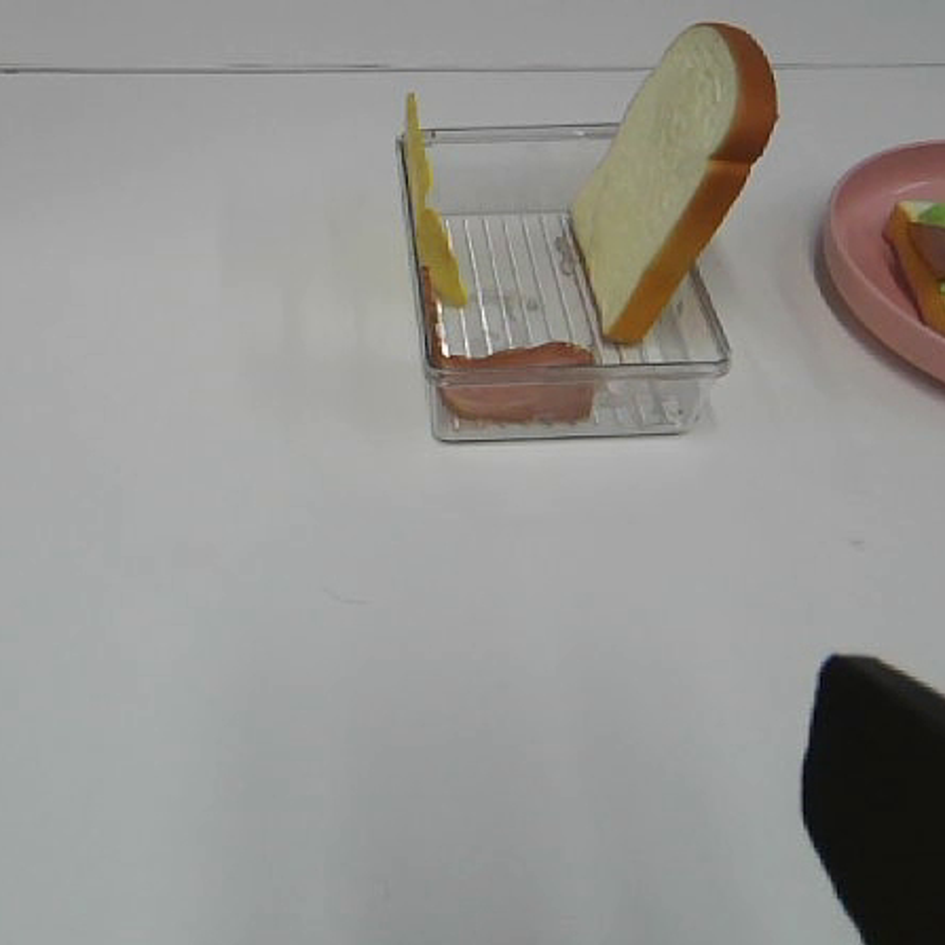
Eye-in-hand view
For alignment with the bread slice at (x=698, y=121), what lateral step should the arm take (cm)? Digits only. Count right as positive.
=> +14.3
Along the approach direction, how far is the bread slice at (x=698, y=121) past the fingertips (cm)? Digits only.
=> 38.4
